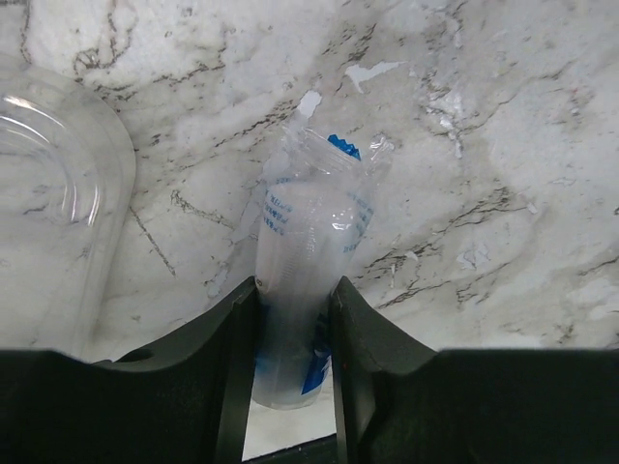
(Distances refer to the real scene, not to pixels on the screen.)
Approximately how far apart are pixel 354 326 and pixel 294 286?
1.38 inches

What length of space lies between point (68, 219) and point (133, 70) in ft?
0.193

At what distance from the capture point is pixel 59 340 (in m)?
0.157

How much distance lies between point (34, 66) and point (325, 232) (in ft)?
0.333

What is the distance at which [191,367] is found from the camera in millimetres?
63

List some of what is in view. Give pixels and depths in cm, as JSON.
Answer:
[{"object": "vial", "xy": [309, 232], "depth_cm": 11.5}]

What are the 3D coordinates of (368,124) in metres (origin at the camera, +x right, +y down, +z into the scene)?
(0.020, -0.040, 0.135)

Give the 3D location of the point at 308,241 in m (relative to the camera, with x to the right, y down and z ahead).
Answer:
(-0.002, 0.001, 0.116)

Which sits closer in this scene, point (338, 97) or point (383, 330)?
point (383, 330)

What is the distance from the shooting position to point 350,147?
5.29 inches

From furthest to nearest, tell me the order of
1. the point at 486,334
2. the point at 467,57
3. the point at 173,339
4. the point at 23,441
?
the point at 486,334, the point at 467,57, the point at 173,339, the point at 23,441

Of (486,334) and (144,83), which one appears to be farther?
(486,334)

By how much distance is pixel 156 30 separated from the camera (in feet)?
0.374

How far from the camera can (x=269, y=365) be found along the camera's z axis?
137mm

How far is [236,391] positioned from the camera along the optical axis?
3.56 inches

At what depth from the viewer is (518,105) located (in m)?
0.140

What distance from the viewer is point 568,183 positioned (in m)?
0.157

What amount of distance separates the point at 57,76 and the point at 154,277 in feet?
0.249
